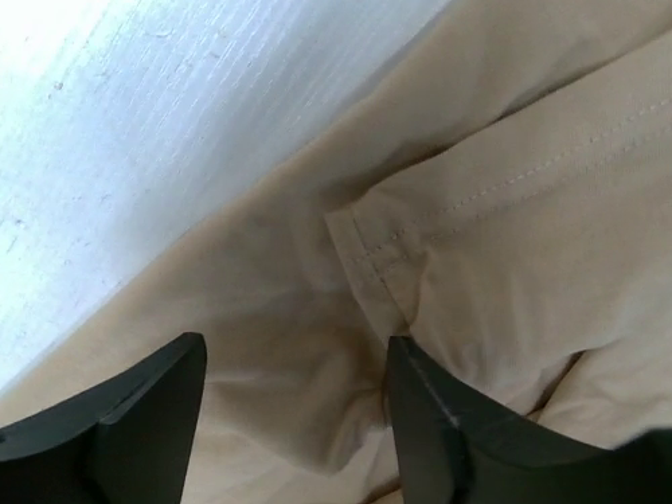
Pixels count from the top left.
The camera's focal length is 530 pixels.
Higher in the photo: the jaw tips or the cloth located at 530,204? the cloth located at 530,204
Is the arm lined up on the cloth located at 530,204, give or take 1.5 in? no
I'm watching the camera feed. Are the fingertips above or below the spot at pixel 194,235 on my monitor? below
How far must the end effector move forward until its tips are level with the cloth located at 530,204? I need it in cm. around 2.1 cm
